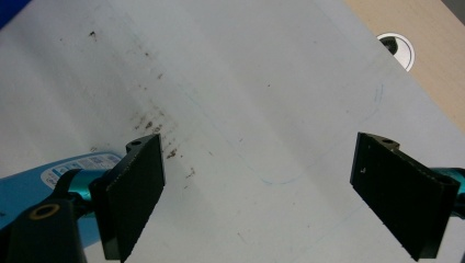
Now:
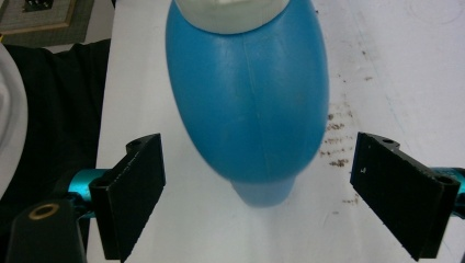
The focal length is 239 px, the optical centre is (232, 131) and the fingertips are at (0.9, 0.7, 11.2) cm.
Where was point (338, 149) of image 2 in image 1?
[166, 144]
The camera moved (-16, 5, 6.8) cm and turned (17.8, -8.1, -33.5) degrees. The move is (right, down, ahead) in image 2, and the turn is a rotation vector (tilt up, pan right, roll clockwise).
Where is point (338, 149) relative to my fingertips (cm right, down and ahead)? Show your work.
In image 1: (166, 144)
Lens distortion: small
Without the rotation = (166, 144) rotated by (-17.8, 8.1, 33.5) degrees = (180, 186)
Shift in x = 180 − 338 = -158 px
Pixels from centre = 180 − 232 = -52 px
Depth = (focal length × move right − pixels from centre × move ahead) / shift = (239 × (-16) − (-52) × 6.8) / (-158) = (-3824 − (-353.6)) / (-158) = -3470.4 / (-158) = 22.0 cm
Right of the camera = (x − centre x) × depth / focal length = (338 − 232) × 22.0 / 239 = 9.8 cm
Down from the camera = (y − centre y) × depth / focal length = (149 − 131) × 22.0 / 239 = 1.7 cm
From the fingertips = (right, down, depth) − fingertips = (9.8, 1.7, 22.0) − (0.9, 0.7, 11.2) = (8.9, 1.0, 10.8) cm
Would the fingertips close on that exact spot? no
